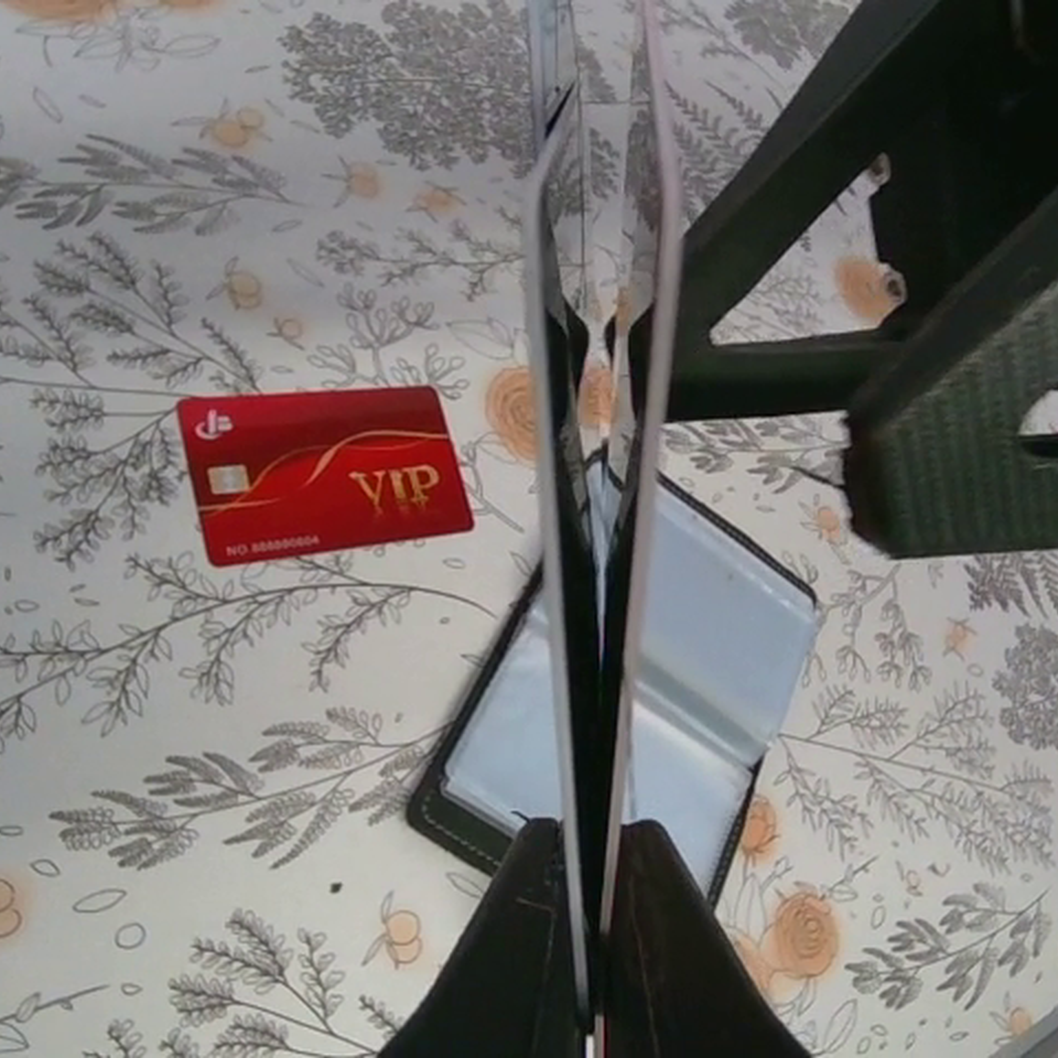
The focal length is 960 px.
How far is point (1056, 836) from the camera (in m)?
0.398
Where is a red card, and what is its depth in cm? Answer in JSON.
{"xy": [325, 468], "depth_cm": 29.9}
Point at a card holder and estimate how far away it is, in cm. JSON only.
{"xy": [728, 638], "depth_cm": 33.0}
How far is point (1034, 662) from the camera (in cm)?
43.1
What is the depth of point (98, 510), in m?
0.262
